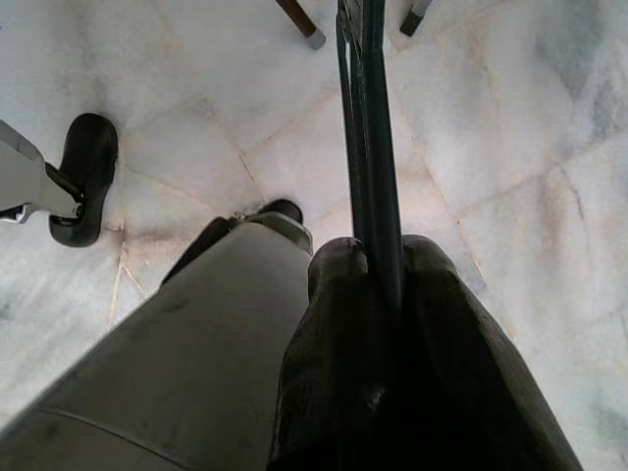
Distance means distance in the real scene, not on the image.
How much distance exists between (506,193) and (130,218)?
1.975 ft

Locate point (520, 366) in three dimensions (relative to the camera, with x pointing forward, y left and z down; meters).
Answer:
(0.061, -0.032, 0.021)

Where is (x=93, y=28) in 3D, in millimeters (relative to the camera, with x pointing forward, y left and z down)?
(566, 316, -288)

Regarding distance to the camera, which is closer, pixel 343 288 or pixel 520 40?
pixel 343 288

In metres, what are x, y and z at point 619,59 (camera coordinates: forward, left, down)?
(0.636, -0.495, -0.274)

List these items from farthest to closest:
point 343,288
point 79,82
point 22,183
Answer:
point 79,82 > point 22,183 > point 343,288

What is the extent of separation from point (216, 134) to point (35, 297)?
378 millimetres

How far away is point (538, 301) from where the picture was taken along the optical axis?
0.672 metres

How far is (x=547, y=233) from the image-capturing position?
658 mm

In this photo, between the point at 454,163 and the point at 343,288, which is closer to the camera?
the point at 343,288

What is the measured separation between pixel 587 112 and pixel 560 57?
3.91 inches

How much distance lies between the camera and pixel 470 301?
68 millimetres

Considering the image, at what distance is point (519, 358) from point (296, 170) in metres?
0.564

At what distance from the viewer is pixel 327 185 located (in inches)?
24.35

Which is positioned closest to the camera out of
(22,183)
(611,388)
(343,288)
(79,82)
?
(343,288)

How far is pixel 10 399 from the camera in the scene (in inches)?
24.35

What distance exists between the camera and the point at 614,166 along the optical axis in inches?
25.78

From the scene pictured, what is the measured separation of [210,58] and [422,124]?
1.104ft

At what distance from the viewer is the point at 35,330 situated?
0.614 metres

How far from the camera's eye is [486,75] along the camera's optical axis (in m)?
0.618

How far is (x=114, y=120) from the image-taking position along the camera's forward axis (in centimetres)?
58.6

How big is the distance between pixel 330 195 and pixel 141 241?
0.302 m
